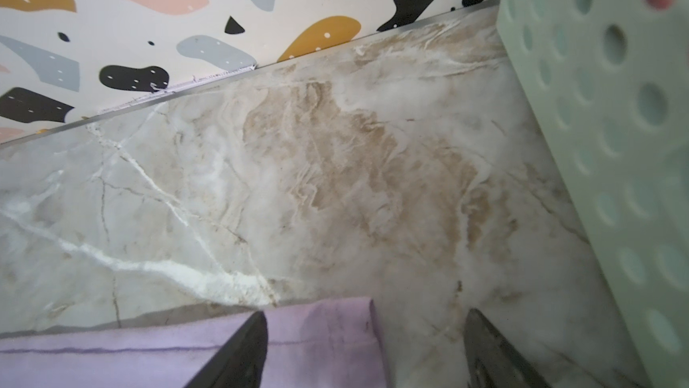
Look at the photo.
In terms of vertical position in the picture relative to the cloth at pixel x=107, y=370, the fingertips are further up.
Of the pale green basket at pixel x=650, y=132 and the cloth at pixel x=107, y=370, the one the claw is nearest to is the pale green basket.
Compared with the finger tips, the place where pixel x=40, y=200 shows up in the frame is higher.
